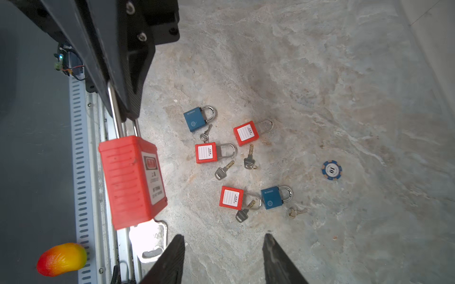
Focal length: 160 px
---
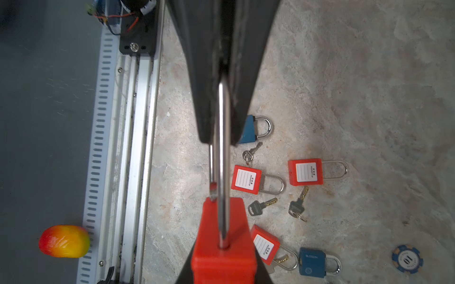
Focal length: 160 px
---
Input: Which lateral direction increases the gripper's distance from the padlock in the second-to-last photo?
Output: right
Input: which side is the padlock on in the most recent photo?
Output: right
